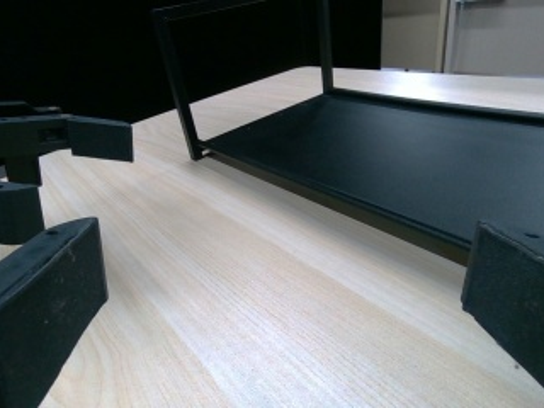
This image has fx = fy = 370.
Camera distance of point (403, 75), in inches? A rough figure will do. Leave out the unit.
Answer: 21
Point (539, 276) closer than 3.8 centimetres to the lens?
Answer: no
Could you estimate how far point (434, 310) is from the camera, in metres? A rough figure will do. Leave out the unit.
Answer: 0.17
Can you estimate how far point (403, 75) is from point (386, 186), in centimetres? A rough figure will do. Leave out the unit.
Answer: 33
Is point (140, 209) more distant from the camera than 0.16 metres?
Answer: yes
